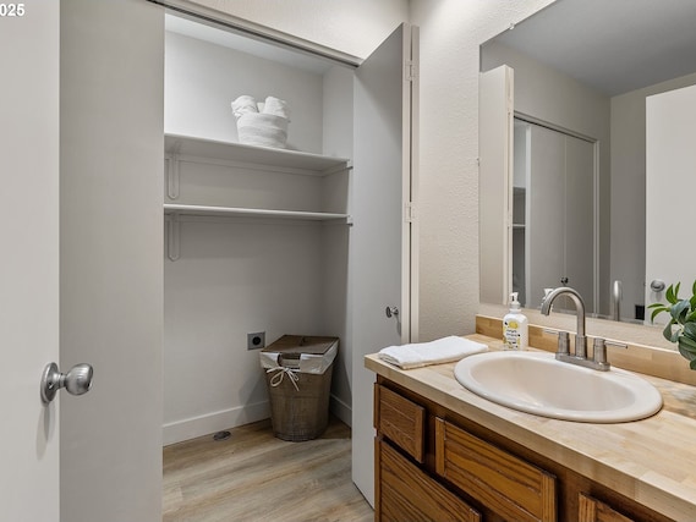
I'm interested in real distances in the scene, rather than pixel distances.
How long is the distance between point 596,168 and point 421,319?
100 cm

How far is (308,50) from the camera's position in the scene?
5.35 ft

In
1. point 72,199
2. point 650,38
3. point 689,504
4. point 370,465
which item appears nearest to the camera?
point 689,504

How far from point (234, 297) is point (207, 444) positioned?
90 cm

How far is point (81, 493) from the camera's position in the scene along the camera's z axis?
1.24m

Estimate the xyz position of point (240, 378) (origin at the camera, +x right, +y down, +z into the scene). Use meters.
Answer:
(-0.73, 0.79, 2.47)

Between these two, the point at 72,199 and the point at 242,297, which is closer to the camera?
the point at 72,199

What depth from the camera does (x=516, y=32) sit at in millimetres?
1344

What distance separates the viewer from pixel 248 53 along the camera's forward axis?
7.97 feet

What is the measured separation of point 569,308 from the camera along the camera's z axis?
1.23 m

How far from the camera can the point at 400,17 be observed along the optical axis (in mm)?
1863

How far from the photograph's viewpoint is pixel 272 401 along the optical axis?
2.28 meters

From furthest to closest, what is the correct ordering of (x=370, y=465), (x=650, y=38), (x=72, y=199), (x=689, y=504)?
(x=370, y=465) → (x=72, y=199) → (x=650, y=38) → (x=689, y=504)

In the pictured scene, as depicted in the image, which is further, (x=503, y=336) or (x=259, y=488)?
(x=259, y=488)

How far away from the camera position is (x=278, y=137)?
2.27 metres

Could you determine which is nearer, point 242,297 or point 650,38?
point 650,38

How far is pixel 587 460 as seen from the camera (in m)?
0.59

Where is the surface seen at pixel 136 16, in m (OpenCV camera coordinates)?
(-0.75, -0.87, 1.30)

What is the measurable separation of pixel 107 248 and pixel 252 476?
1357 millimetres

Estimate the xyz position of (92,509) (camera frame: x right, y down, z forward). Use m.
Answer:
(-0.87, 0.85, 1.26)

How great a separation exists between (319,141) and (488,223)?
165 cm

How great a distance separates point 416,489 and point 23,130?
115 cm

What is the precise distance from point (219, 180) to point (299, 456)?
1.75 m
